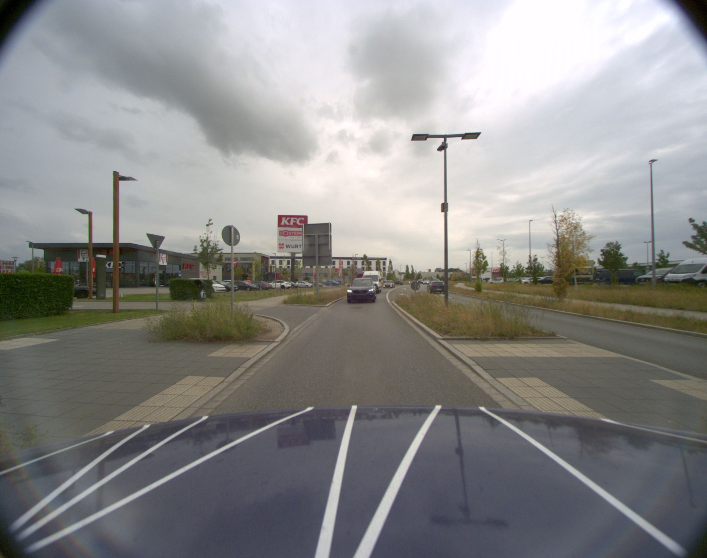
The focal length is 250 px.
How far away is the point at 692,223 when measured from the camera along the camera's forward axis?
15764 millimetres

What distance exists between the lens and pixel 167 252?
4255 centimetres

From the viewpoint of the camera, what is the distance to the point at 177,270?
4391cm

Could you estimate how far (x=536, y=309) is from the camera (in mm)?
13027

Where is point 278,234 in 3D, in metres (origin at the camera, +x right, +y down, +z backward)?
(-21.13, -13.10, -68.96)

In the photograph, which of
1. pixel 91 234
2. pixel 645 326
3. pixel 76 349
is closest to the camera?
pixel 76 349

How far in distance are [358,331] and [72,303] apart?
36.3ft

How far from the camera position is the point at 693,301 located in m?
12.7

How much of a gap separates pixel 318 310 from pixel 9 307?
10.5m

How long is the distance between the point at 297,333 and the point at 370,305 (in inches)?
321

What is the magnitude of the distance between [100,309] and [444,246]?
16.9m

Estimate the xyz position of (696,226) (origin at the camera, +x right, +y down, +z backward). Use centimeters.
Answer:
(2175, -350, -1580)

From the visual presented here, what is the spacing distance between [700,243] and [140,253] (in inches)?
2330

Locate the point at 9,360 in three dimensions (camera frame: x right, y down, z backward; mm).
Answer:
(-6525, 1492, -4694)

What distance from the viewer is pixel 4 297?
303 inches

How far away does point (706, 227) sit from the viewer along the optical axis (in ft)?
51.6

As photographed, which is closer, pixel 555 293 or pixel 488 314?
pixel 488 314

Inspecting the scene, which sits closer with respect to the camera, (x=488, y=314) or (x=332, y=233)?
(x=488, y=314)

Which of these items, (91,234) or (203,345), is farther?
(91,234)

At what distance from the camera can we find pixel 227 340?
5809 millimetres

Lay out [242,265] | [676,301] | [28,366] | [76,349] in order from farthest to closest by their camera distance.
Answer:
[242,265] → [676,301] → [76,349] → [28,366]

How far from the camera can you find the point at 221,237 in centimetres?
690

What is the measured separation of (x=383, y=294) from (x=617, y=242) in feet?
74.0
